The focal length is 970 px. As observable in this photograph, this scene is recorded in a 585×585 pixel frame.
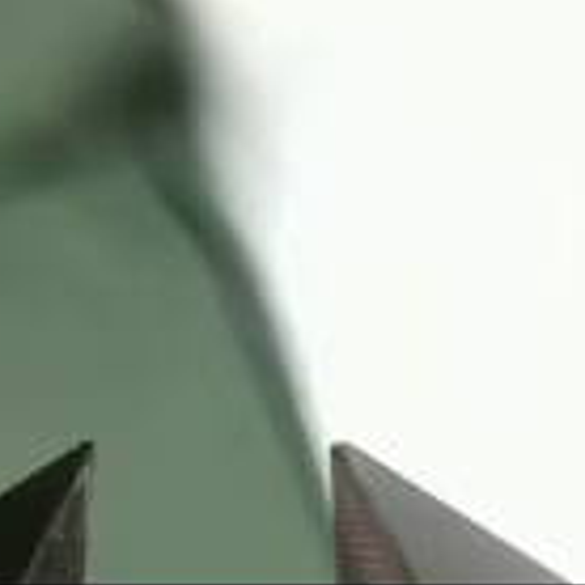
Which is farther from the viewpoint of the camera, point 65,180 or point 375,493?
point 65,180

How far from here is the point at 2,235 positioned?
0.28 meters

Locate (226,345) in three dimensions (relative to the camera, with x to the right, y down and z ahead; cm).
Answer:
(-1.7, 1.4, 25.3)

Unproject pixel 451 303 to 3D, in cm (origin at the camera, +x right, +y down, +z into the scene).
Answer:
(3.5, 0.2, 22.1)

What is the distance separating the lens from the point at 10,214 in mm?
272

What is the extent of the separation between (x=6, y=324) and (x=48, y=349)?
1.7cm

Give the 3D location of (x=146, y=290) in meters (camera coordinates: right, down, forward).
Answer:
(-0.040, -0.001, 0.260)

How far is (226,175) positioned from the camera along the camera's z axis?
0.776 feet

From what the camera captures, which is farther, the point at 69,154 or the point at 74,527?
the point at 69,154

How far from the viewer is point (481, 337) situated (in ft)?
0.72

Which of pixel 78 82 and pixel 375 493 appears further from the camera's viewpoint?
pixel 78 82

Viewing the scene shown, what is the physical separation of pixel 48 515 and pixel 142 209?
114 mm

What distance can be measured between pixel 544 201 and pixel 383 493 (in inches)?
2.87

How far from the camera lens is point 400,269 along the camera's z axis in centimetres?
22.3

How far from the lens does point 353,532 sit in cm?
17.9

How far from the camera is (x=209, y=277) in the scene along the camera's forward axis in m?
0.25

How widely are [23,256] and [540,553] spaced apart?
0.16 metres

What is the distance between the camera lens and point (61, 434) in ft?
0.98

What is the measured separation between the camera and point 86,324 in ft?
0.90

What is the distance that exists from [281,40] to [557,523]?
12.7 cm
